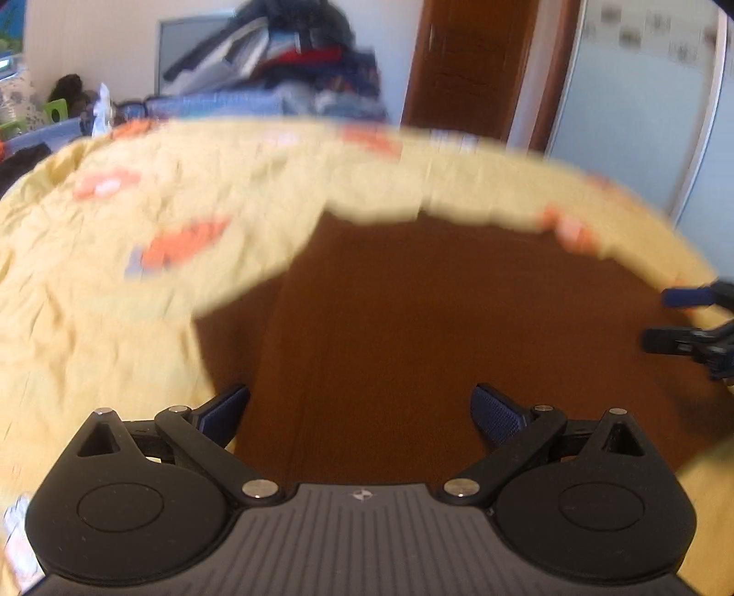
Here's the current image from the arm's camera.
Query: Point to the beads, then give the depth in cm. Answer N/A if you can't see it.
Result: N/A
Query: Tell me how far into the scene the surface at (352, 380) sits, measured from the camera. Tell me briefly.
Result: Looks like 16.5 cm.
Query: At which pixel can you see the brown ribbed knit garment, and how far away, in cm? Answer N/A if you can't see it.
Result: (436, 330), 20.0 cm
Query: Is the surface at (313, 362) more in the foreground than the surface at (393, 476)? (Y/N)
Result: N.
